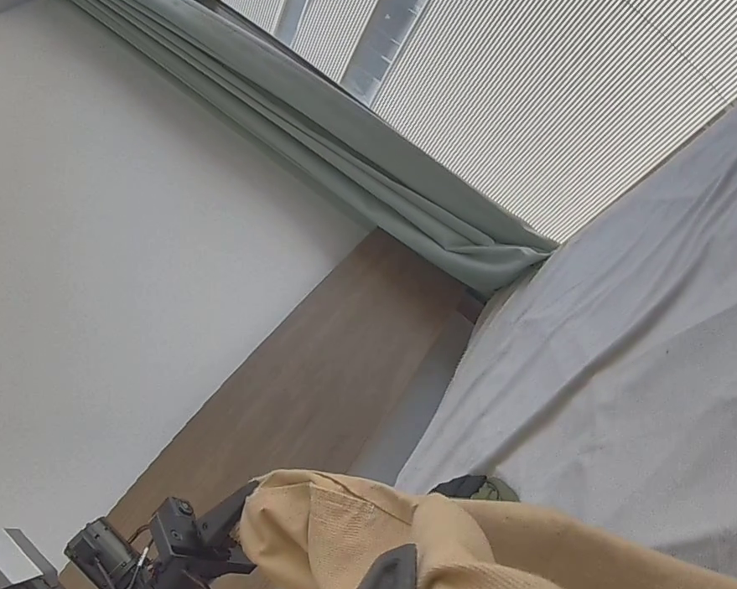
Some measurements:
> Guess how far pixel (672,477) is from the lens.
32.9 centimeters
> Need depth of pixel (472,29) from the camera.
109.4 centimeters
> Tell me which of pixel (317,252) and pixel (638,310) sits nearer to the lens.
pixel (638,310)
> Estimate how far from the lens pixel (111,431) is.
93.3 centimeters
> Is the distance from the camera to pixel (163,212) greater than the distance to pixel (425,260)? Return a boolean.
false
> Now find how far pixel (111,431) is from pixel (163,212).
68.7 centimeters
